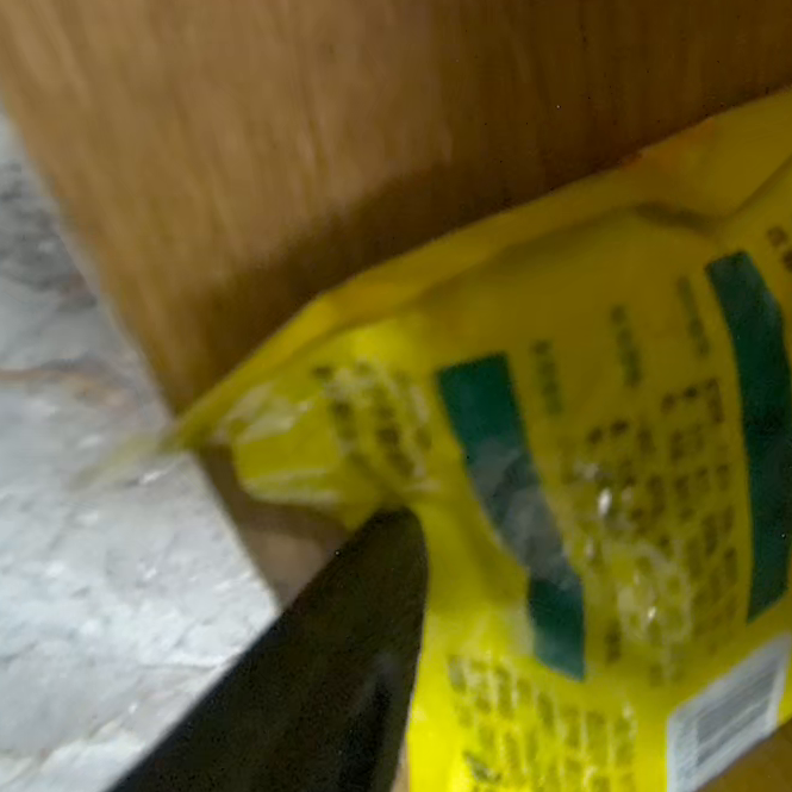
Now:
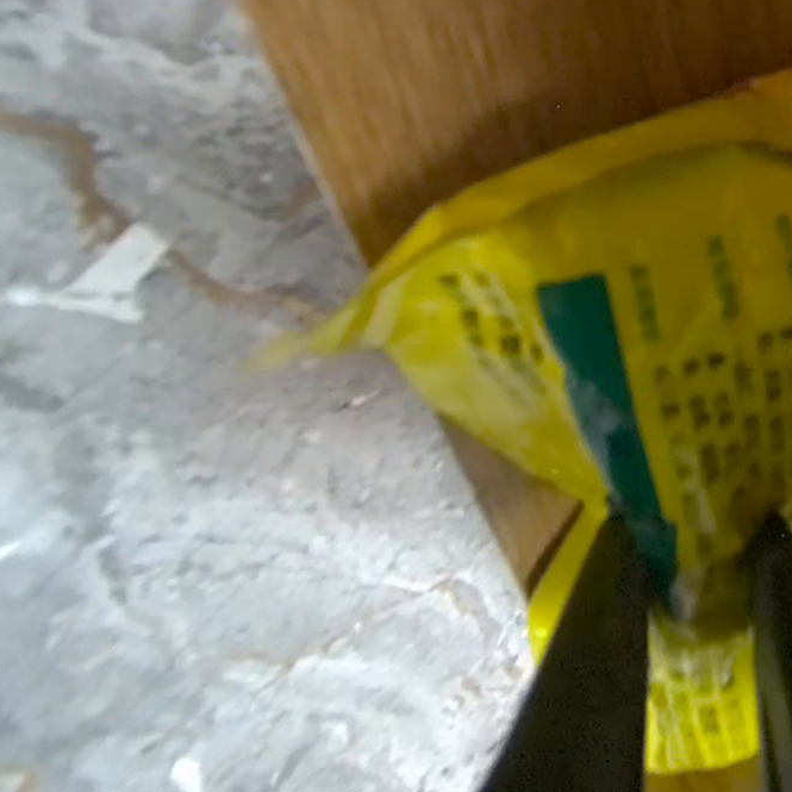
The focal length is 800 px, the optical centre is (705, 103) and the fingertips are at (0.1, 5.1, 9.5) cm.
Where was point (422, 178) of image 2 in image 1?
[229, 286]
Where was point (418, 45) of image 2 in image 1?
[233, 148]
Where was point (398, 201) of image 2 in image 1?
[199, 311]
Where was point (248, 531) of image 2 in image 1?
out of view
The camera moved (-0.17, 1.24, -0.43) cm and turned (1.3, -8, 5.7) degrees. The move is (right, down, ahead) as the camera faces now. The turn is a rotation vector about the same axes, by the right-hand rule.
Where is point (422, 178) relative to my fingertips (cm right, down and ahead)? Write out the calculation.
Same point in image 1: (229, 286)
Lens distortion: small
Corrected for the turn = (229, 286) rotated by (-1.3, 8, -5.7) degrees = (387, 331)
Disparity in y = 331 − 178 = 153 px
Pixels from centre = 331 − 103 = 228 px
Depth = (focal length × move down − pixels from centre × move ahead) / disparity = (800 × 1.24 − 228 × (-0.43)) / 153 = (992 − (-98.04)) / 153 = 1090.04 / 153 = 7.1 cm
Right of the camera = (x − centre x) × depth / focal length = (422 − 705) × 7.1 / 800 = -2.5 cm
Down from the camera = (y − centre y) × depth / focal length = (178 − 103) × 7.1 / 800 = 0.7 cm
Offset = (right, down, depth) − fingertips = (-2.5, 0.7, 7.1) − (0.1, 5.1, 9.5) = (-2.6, -4.4, -2.4) cm
Would the fingertips close on that exact spot? no
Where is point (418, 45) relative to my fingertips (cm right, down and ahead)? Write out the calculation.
Same point in image 1: (233, 148)
Lens distortion: small
Corrected for the turn = (233, 148) rotated by (-1.3, 8, -5.7) degrees = (379, 201)
Disparity in y = 201 − 45 = 156 px
Pixels from centre = 201 − 103 = 98 px
Depth = (focal length × move down − pixels from centre × move ahead) / disparity = (800 × 1.24 − 98 × (-0.43)) / 156 = (992 − (-42.14)) / 156 = 1034.14 / 156 = 6.6 cm
Right of the camera = (x − centre x) × depth / focal length = (418 − 705) × 6.6 / 800 = -2.4 cm
Down from the camera = (y − centre y) × depth / focal length = (45 − 103) × 6.6 / 800 = -0.5 cm
Offset = (right, down, depth) − fingertips = (-2.4, -0.5, 6.6) − (0.1, 5.1, 9.5) = (-2.5, -5.6, -2.9) cm
Would the fingertips close on that exact spot? no
